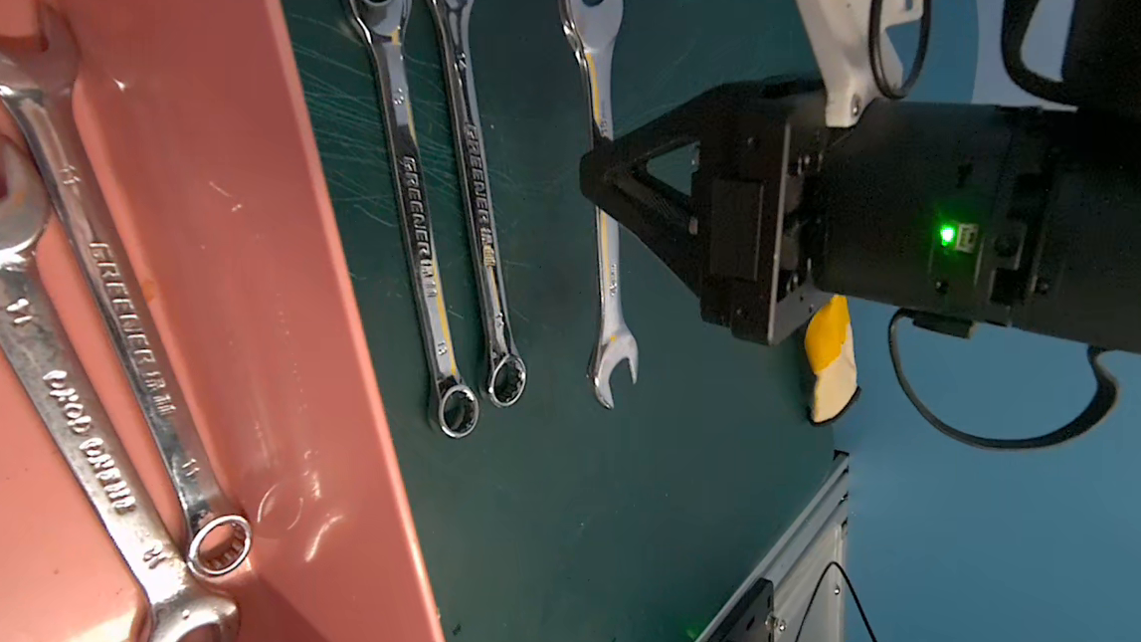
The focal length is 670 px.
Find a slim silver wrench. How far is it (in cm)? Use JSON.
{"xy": [378, 14], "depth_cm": 22.6}
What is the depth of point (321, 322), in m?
0.15
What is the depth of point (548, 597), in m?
0.34
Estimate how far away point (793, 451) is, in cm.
58.4
